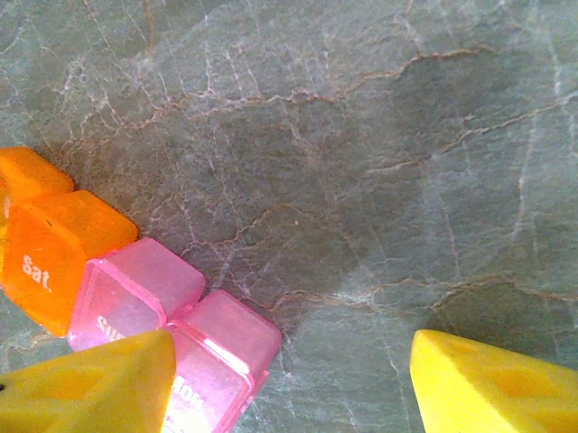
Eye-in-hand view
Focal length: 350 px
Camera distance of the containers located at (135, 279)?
9 centimetres
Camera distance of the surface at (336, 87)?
8 centimetres
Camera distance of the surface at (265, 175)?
9 centimetres
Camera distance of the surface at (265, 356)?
10 centimetres
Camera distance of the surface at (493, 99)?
7 centimetres
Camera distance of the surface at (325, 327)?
10 centimetres
